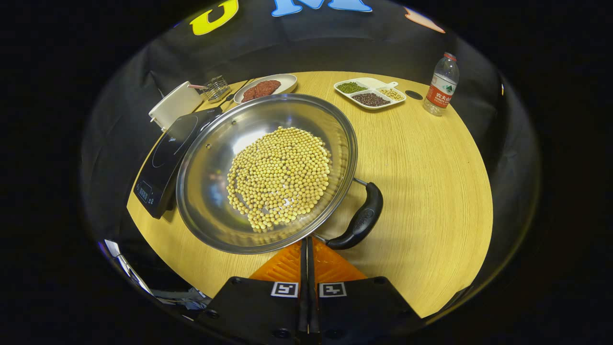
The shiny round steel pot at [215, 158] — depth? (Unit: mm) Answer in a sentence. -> The shiny round steel pot at [215, 158] sits 238 mm from the camera.
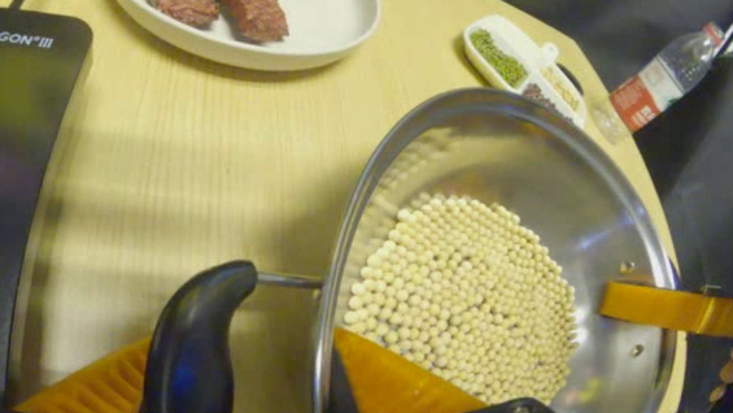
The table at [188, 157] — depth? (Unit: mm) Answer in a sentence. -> The table at [188, 157] sits 188 mm from the camera.
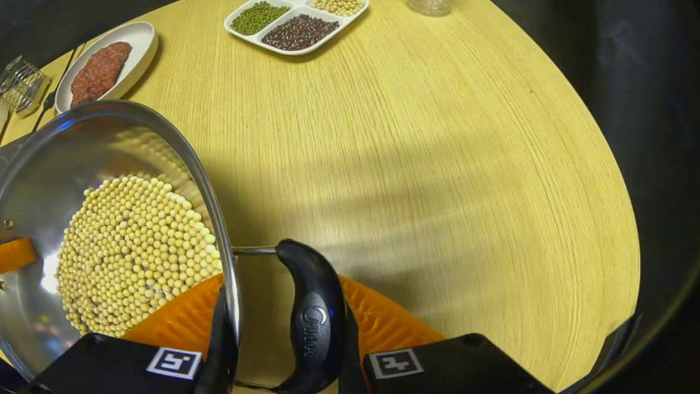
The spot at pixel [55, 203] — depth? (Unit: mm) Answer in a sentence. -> The spot at pixel [55, 203] sits 164 mm from the camera.
